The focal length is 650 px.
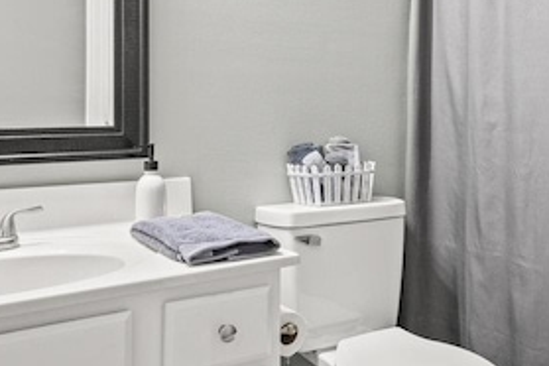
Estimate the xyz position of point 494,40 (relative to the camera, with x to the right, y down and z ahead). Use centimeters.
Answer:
(64, -41, 179)

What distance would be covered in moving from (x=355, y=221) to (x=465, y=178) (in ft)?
1.28

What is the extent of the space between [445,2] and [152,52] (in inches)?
36.2

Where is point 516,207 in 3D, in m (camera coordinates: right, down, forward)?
(0.68, 0.07, 1.76)

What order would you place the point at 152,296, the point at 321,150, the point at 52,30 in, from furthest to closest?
1. the point at 321,150
2. the point at 52,30
3. the point at 152,296

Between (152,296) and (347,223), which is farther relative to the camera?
(347,223)

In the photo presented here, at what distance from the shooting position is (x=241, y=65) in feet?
5.92

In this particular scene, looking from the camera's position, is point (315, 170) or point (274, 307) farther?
point (315, 170)

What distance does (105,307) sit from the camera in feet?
3.85

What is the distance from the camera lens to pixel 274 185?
190cm

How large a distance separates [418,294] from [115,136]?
1.08 metres

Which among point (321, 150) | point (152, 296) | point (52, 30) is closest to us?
point (152, 296)

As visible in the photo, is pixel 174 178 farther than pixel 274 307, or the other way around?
pixel 174 178

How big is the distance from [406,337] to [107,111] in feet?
3.19

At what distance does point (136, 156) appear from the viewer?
1.69m

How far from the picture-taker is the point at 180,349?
124 cm

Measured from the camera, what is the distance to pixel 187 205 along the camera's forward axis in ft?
5.68

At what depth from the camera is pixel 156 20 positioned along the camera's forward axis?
168cm

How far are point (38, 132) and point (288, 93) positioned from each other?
676mm

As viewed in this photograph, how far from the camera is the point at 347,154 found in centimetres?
184

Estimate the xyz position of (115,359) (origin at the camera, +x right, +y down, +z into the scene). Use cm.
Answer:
(-26, 29, 119)

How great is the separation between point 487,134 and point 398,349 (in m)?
0.66

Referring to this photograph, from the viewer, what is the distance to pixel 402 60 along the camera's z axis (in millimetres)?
2101
